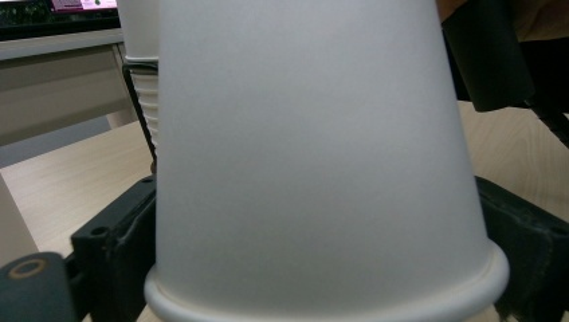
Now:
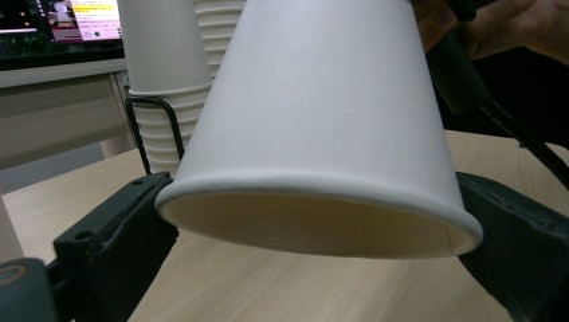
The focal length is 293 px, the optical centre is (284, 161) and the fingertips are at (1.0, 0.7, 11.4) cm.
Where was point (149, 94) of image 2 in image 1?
[147, 59]
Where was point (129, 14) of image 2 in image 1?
out of view
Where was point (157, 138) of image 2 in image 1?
[157, 107]
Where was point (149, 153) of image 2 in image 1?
[150, 123]
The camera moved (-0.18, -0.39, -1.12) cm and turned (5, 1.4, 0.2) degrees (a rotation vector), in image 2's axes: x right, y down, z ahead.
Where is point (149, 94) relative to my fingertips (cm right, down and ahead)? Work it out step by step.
In image 1: (147, 59)
Lens distortion: small
Without the rotation = (147, 59) rotated by (-5, -1.4, -0.2) degrees = (142, 86)
Disparity in y = 86 - 94 = -8 px, too small to triangulate
Depth ≈ 26.8 cm
Right of the camera ≈ -12.5 cm
Down from the camera ≈ -6.2 cm
Offset = (right, down, depth) - fingertips = (-12.5, -6.2, 26.8) - (1.0, 0.7, 11.4) = (-13.5, -6.9, 15.4) cm
If I closed now, would that point be between the fingertips? no
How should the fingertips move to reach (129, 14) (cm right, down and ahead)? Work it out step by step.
In image 1: out of view, so can't triangulate
Depth ≈ 25.2 cm
Right of the camera ≈ -13.5 cm
Down from the camera ≈ -12.9 cm
Offset = (right, down, depth) - fingertips = (-13.5, -12.9, 25.2) - (1.0, 0.7, 11.4) = (-14.5, -13.6, 13.8) cm
If I closed now, would that point be between the fingertips? no
